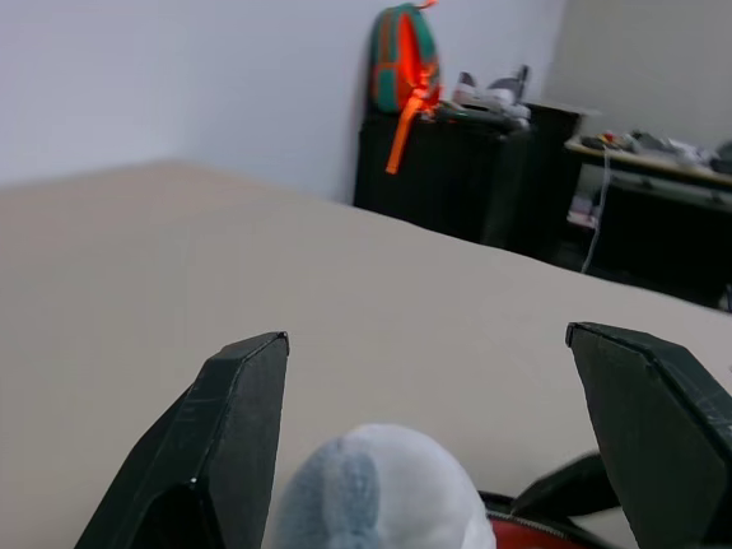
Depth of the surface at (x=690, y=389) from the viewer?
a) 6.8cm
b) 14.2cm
a
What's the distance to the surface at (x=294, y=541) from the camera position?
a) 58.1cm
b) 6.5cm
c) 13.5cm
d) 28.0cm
c
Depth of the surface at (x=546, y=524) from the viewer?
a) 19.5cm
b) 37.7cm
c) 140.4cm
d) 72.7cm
a
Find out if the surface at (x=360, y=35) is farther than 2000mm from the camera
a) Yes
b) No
b
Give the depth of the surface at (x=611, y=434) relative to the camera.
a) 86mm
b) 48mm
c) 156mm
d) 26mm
a
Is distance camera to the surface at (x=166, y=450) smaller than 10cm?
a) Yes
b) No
a
